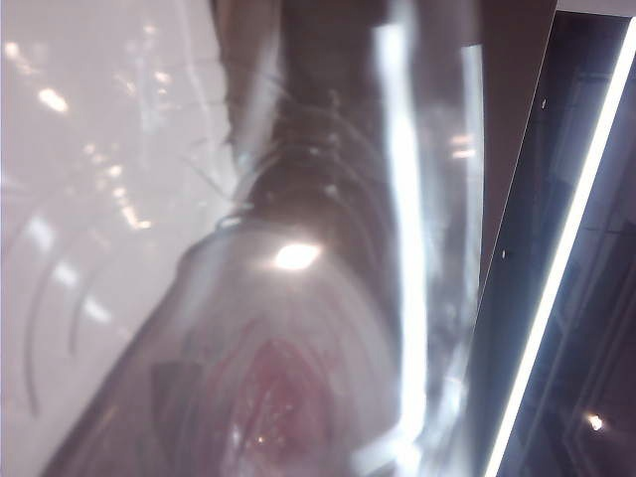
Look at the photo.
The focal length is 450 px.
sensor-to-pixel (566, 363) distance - 2.71 m
